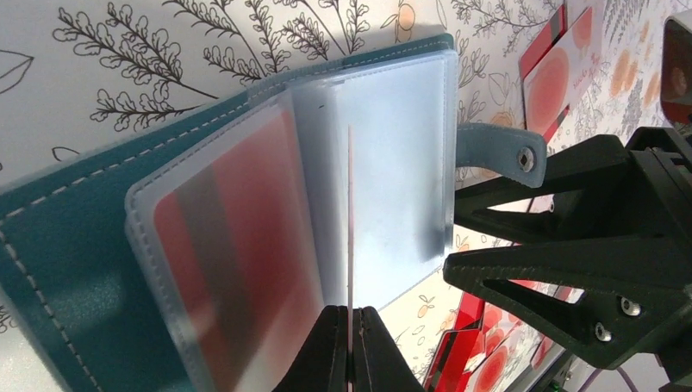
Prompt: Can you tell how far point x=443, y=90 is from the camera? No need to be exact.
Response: Approx. 136 mm

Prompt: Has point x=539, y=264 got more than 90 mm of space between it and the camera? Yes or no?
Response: Yes

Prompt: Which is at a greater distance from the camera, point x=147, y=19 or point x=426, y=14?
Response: Point x=426, y=14

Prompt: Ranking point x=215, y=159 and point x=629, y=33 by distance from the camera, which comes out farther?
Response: Point x=629, y=33

